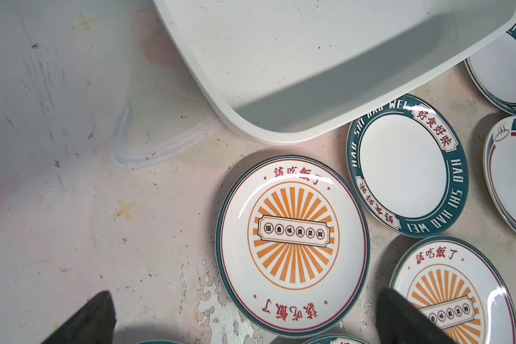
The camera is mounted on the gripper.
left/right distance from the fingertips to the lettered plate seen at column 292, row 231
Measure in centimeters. Around 5.4 cm right.
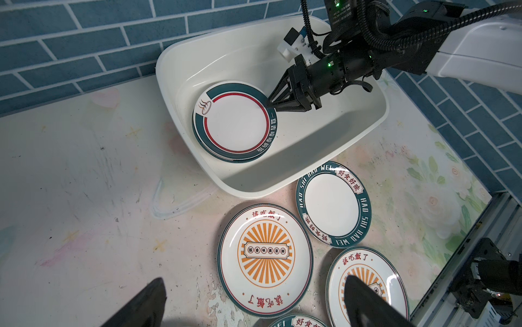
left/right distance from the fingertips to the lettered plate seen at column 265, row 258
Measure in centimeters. Around 1.9 cm right.
